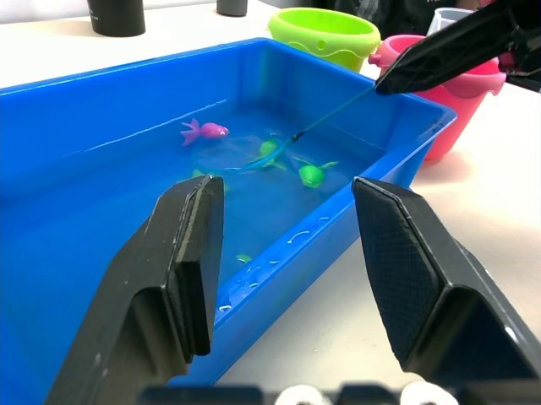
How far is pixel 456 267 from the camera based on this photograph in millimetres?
58

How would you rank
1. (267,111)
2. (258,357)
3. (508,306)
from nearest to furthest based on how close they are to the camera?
1. (508,306)
2. (258,357)
3. (267,111)

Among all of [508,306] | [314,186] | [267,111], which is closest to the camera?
[508,306]

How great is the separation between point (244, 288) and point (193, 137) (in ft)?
0.64

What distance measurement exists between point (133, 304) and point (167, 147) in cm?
23.2

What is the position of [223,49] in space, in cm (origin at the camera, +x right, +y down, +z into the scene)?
(-3.9, -12.9, 28.3)

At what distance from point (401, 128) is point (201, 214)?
0.25 m

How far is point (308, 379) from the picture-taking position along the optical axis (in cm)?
15.7

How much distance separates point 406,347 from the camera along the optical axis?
0.215 ft

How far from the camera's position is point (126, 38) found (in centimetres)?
51.1

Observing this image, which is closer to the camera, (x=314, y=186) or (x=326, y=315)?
(x=326, y=315)

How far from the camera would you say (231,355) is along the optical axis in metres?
0.15

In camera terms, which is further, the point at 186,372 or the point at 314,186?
the point at 314,186

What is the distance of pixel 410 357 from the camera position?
6.5 centimetres

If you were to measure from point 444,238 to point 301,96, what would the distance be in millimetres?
279

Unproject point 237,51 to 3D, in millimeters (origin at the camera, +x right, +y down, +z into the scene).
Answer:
(-28, -133, 294)

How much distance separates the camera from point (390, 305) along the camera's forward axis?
7.2 cm

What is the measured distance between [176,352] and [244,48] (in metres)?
0.29

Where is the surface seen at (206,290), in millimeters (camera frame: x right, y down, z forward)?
(-12, 18, 64)

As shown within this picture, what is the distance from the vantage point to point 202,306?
63mm

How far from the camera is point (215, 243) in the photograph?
0.07 m

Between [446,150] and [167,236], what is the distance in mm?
338

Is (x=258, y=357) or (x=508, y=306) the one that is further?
(x=258, y=357)
